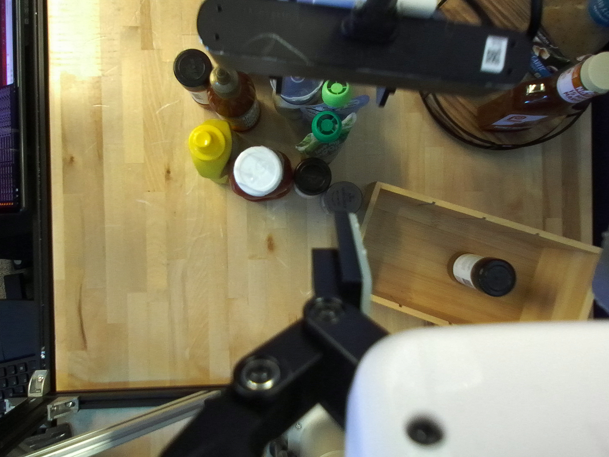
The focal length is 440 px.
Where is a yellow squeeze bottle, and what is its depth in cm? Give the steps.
Location: (211, 135)
Opposite edges: (189, 147), (230, 152)
Size in pixels = sqrt((230 - 189)^2 + (152 - 147)^2) = 41 px
True size ≈ 4.4 cm
Distance = focal length * true size / size in pixels = 440 * 4.4 / 41 = 47.2 cm
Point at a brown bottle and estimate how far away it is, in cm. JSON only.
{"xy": [544, 97], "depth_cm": 46.8}
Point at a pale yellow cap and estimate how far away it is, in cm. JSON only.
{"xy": [603, 67], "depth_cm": 40.2}
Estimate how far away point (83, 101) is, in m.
0.62
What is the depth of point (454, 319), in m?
0.62
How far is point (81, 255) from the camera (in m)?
0.62
